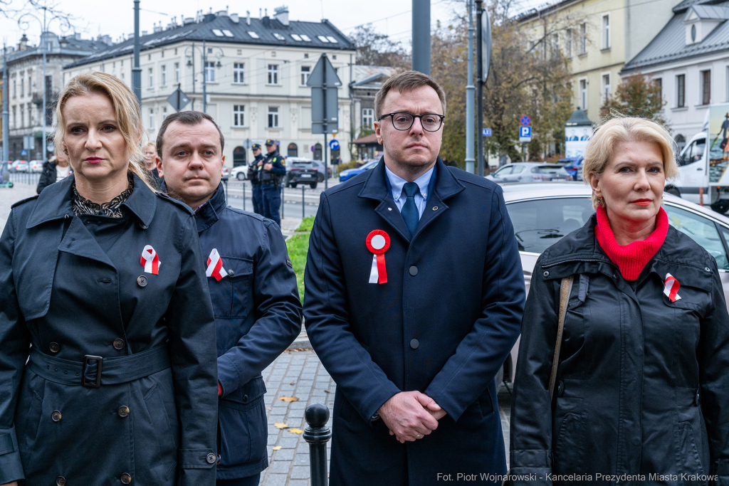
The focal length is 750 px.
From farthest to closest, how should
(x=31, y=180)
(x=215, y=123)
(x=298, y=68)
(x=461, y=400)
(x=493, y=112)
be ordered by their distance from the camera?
(x=298, y=68) → (x=31, y=180) → (x=493, y=112) → (x=215, y=123) → (x=461, y=400)

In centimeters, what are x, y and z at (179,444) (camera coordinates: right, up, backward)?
(-58, -64, -238)

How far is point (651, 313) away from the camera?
2.50 meters

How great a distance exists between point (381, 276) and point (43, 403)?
127cm

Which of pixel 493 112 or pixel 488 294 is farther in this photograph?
pixel 493 112

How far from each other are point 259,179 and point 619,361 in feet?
48.2

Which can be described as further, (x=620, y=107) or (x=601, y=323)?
(x=620, y=107)

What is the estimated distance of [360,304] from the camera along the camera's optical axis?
295 centimetres

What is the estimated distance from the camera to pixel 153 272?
2.32 m

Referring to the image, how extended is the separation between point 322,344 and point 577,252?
3.35ft

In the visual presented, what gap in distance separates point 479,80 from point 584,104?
4867cm

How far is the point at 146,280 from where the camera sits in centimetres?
230

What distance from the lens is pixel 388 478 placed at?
2.88 meters

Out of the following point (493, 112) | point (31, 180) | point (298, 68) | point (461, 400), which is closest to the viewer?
point (461, 400)

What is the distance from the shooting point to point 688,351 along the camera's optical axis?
2.49m

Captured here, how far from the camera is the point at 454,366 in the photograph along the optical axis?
2.81 meters

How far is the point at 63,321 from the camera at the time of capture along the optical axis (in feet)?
7.38

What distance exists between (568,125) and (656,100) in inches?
246

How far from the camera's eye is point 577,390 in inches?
101

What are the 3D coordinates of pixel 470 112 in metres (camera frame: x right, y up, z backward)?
(2.25, 2.77, -15.88)

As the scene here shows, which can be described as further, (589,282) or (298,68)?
(298,68)

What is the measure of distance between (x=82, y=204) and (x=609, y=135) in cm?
182

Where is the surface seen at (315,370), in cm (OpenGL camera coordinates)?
(-45, -117, -693)
